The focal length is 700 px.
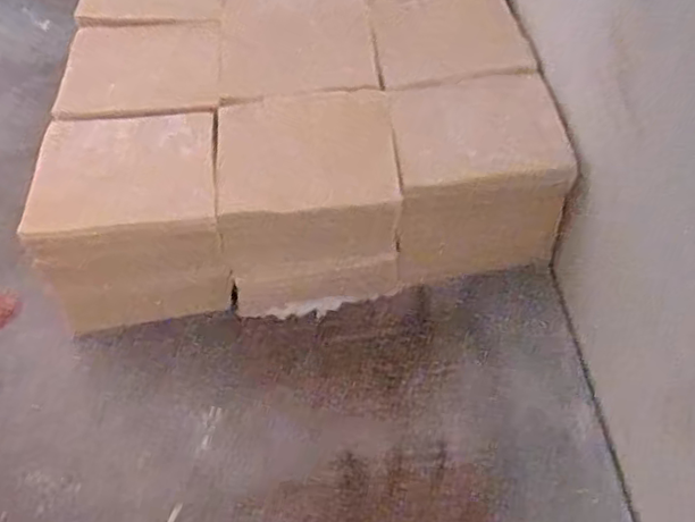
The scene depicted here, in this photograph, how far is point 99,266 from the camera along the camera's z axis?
1.036ft

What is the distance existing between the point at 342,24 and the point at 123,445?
0.240m

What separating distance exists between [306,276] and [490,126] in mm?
119

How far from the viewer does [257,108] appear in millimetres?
342

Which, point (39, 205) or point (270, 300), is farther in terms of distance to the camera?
point (270, 300)

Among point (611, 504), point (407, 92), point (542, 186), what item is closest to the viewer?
point (611, 504)

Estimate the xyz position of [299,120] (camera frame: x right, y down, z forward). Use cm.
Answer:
(-2.3, -6.8, 34.0)

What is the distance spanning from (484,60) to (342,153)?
0.296ft

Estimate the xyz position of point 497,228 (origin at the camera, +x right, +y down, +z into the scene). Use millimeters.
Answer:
(72, -16, 338)

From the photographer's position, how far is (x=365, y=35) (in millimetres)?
369

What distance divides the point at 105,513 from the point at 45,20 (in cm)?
33.5

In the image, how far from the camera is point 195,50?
1.218 feet

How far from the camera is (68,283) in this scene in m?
0.320

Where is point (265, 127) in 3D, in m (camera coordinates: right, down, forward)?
(-0.039, -0.064, 0.337)

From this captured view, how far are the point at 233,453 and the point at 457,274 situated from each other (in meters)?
0.139

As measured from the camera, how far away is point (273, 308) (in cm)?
34.5

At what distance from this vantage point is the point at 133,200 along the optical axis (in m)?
0.308

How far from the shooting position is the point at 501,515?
29.1cm

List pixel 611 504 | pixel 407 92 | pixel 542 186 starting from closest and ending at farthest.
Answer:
pixel 611 504 < pixel 542 186 < pixel 407 92

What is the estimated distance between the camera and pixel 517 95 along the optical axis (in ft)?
1.133

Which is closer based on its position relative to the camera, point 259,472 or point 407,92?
point 259,472

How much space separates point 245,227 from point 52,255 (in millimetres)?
84

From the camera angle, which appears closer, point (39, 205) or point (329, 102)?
point (39, 205)
